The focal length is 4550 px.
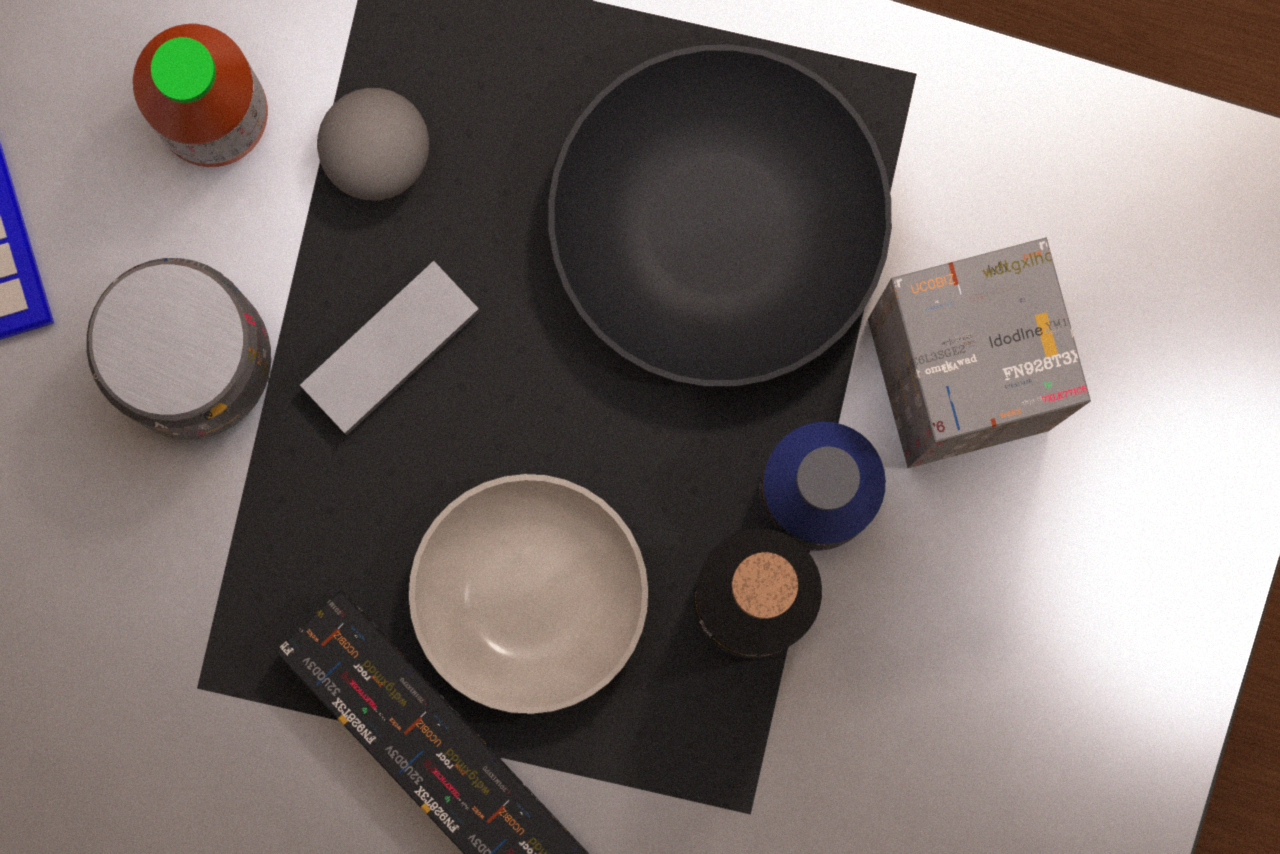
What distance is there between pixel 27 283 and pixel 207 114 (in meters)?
0.16

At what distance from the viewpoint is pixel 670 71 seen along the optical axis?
2297mm

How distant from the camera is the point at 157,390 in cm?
220.6

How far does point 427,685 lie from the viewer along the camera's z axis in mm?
2273

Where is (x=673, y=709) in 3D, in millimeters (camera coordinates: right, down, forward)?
(17, 143, 2309)

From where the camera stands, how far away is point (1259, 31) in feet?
10.32

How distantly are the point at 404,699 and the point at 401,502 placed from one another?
0.350 feet

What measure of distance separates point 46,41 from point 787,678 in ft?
1.64

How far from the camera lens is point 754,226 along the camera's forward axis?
232.1 centimetres

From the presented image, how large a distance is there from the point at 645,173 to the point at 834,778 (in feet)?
1.06

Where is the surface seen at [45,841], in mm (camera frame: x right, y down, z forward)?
(-301, 210, 2304)

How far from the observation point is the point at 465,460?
7.602ft

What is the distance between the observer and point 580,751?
7.570 ft

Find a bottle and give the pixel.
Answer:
(200,95)

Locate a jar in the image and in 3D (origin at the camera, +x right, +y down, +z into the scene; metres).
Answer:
(178, 348), at (-0.224, -0.038, 2.208)

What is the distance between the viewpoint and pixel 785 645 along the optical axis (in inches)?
85.43
